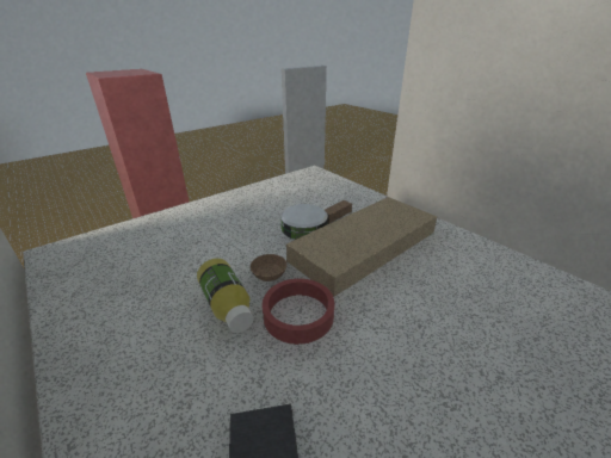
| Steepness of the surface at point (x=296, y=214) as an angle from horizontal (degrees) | 0° |
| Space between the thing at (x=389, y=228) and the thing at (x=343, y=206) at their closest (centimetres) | 4.1 cm |
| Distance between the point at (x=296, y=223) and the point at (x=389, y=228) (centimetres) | 15.7 cm |
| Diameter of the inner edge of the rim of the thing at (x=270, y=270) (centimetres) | 5.3 cm |
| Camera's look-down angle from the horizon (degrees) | 31° |
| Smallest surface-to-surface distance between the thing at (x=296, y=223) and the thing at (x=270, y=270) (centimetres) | 6.7 cm |
